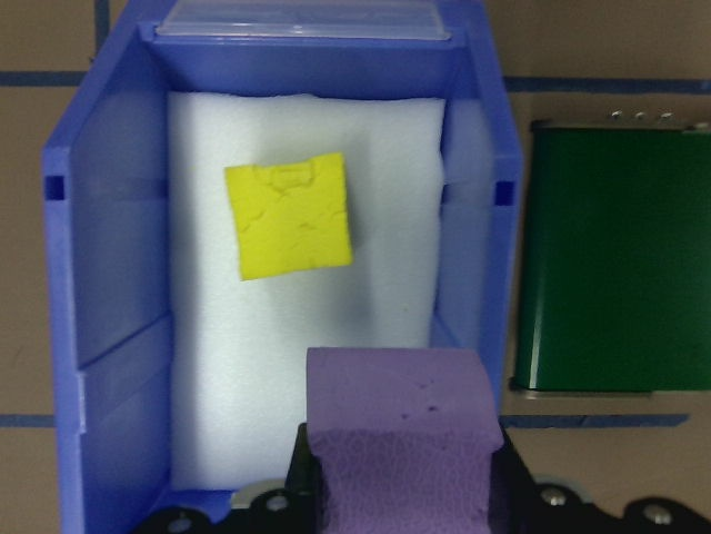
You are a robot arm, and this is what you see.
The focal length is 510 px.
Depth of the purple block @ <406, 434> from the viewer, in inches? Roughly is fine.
5 inches

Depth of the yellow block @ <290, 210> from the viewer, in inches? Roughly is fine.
12 inches

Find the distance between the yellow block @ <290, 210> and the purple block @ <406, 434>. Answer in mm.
191 millimeters

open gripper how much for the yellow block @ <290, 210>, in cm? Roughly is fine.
6 centimeters

